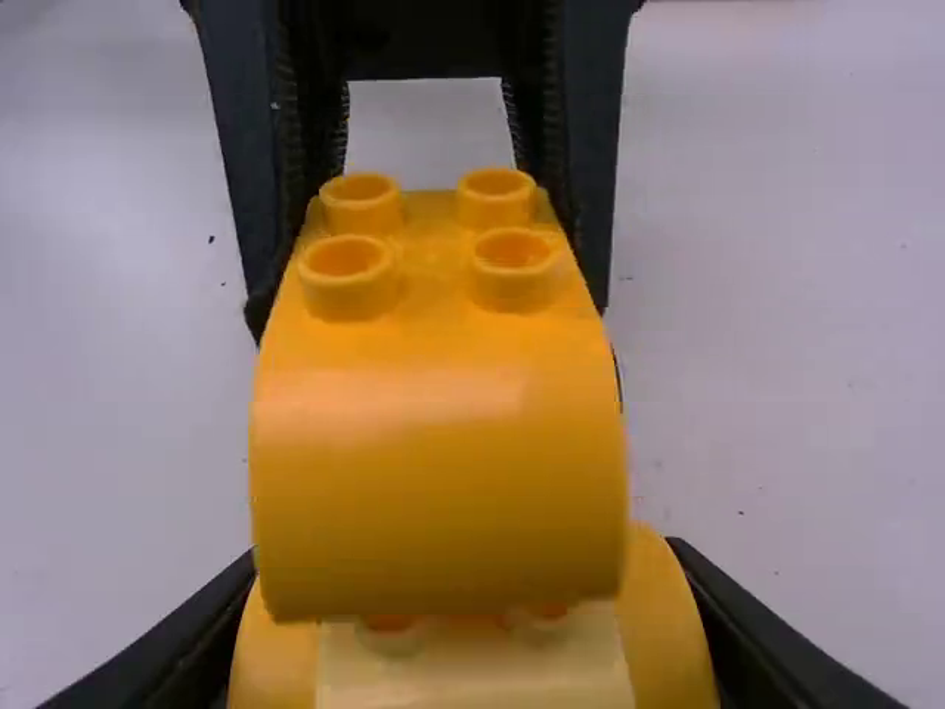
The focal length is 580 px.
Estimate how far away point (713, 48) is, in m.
0.28
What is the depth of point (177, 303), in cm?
16.0
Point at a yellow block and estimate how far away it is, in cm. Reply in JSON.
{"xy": [437, 449], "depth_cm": 5.2}
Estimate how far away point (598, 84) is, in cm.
7.1
